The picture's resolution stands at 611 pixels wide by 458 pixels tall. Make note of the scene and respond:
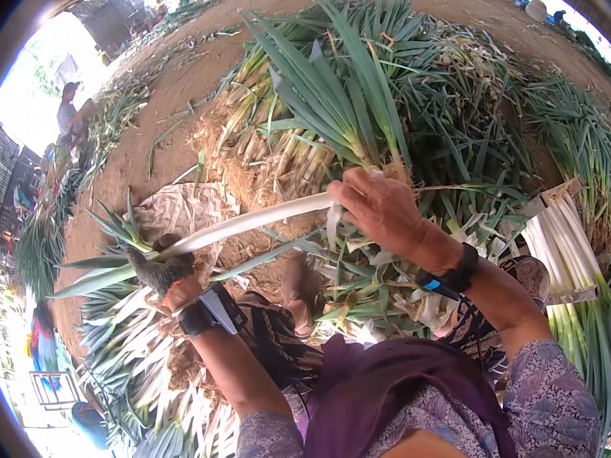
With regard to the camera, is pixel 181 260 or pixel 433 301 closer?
pixel 181 260

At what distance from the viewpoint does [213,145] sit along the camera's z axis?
0.767 metres

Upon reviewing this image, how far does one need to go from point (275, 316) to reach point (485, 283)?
34.8cm

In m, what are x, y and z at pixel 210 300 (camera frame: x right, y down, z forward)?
(-0.119, 0.087, 0.265)

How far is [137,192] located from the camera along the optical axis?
114.3cm

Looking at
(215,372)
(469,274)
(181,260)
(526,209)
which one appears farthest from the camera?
(526,209)

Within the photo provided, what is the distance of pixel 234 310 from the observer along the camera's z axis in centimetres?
27.4

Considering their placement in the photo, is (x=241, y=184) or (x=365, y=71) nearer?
(x=365, y=71)

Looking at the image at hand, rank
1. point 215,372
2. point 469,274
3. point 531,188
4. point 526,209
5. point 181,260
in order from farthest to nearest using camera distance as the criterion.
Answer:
point 531,188 → point 526,209 → point 181,260 → point 215,372 → point 469,274

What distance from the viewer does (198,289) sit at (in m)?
0.288

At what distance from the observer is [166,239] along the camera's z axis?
30.2 cm

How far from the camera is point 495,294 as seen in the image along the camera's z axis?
8.08 inches

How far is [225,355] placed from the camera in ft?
0.889

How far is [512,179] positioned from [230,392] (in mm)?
1050

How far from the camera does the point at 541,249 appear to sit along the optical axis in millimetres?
373

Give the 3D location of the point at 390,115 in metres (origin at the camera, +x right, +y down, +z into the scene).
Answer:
(0.221, -0.310, 0.550)

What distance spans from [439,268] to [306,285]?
0.527 metres

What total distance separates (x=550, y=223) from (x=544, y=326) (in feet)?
1.559

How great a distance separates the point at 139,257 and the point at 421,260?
0.386 m

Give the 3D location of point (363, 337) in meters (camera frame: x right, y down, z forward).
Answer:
(0.161, 0.308, 0.603)

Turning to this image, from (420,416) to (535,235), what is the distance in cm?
56.3

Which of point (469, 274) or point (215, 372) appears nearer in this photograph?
point (469, 274)

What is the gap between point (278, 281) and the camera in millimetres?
776
